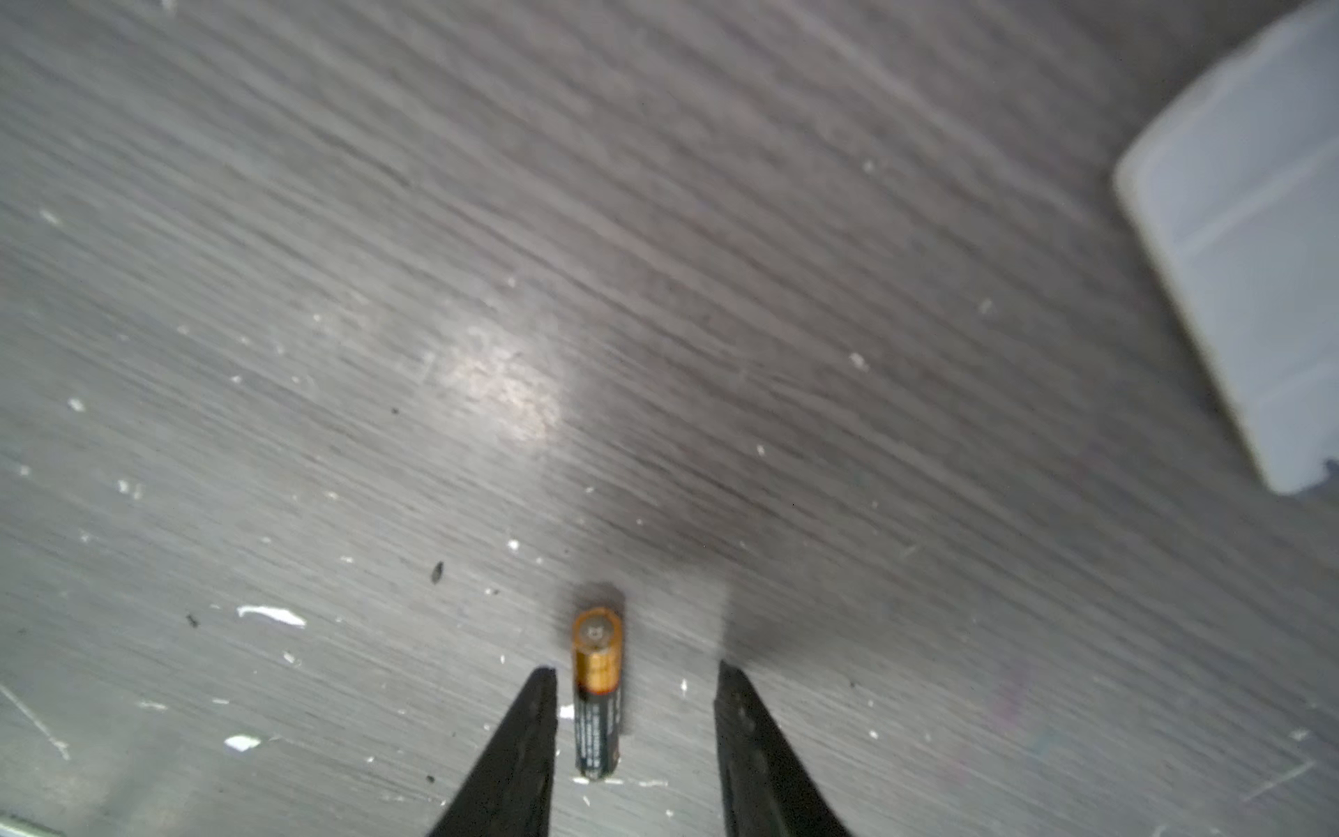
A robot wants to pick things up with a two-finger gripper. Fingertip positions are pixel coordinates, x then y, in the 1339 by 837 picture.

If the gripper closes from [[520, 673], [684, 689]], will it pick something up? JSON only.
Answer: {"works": true}

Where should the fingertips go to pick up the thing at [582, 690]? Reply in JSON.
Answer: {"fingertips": [[531, 682], [672, 696]]}

